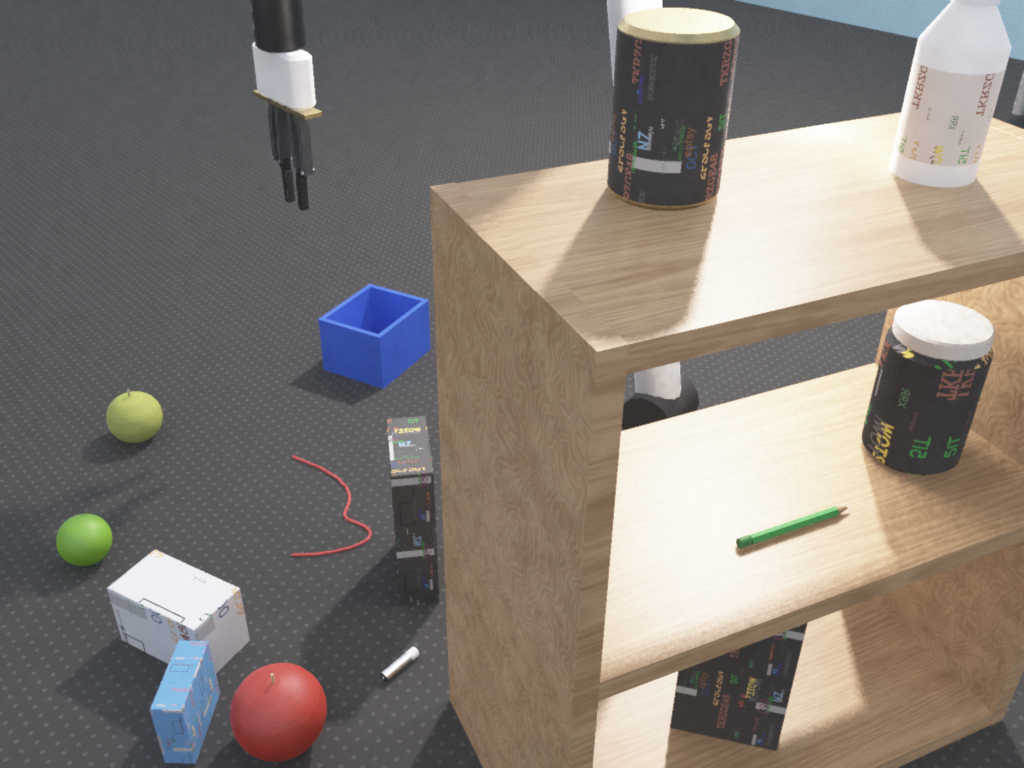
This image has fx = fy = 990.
How far from the camera would you say the pencil at (789, 526) is?
Answer: 74.4 cm or so.
Tell me which of the jar at (928, 387) and the spot at pixel (949, 681) sits nearer to the lens.
Answer: the jar at (928, 387)
Please tell me the depth of the box at (413, 510) as seen from the camera.
Answer: 97.7 cm, roughly.
How far is the box at (413, 510) away from the jar at (928, 387)?
Answer: ~48.6 cm
In terms of depth, which comes first from the camera: the spot at pixel (890, 201) or the spot at pixel (256, 99)?
Answer: It looks like the spot at pixel (890, 201) is nearer.
camera distance: the spot at pixel (282, 59) less than the spot at pixel (651, 13)?
Answer: nope
